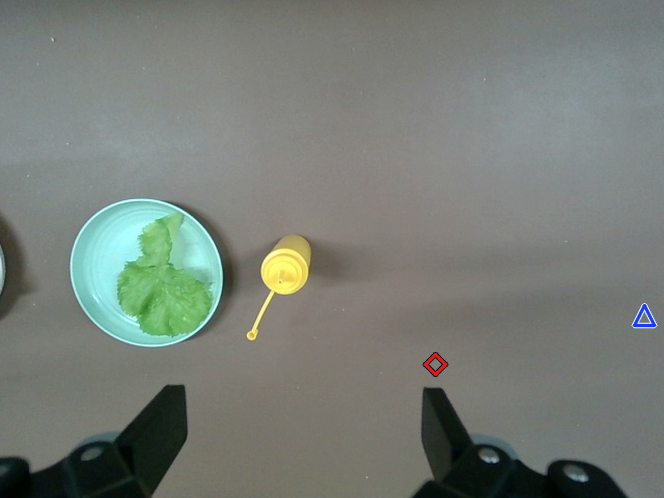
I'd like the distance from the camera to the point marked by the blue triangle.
~56.6 centimeters.
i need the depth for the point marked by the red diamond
~57.5 centimeters.
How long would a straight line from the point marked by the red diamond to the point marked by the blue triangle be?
~30.6 centimeters.
